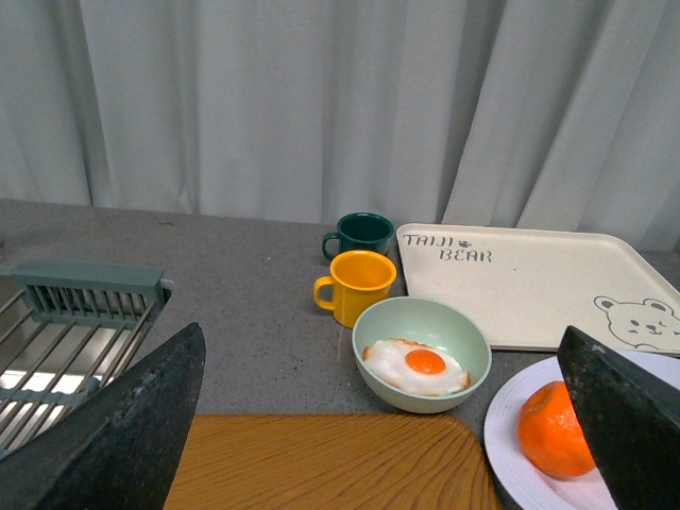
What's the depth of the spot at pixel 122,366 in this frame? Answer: 485mm.
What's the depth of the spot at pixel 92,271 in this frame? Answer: 563mm.
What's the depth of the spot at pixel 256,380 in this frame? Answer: 429mm.
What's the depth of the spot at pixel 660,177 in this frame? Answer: 630mm.
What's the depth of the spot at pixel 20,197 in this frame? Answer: 718mm.
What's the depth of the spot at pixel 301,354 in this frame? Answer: 464mm.
